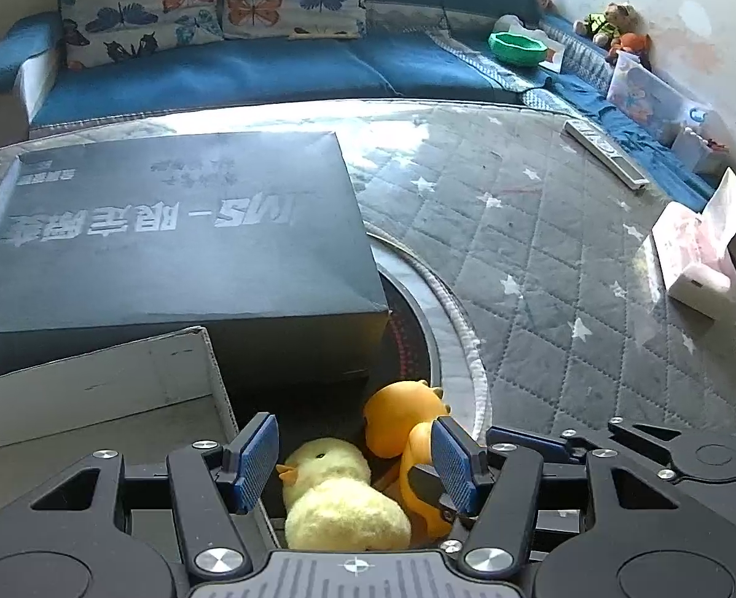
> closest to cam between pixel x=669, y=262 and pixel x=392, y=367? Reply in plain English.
Pixel x=392, y=367 is closest.
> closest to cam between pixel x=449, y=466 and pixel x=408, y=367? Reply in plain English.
Pixel x=449, y=466 is closest.
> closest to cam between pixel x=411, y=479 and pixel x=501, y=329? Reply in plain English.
Pixel x=411, y=479 is closest.
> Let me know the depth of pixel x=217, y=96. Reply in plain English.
115cm, roughly.
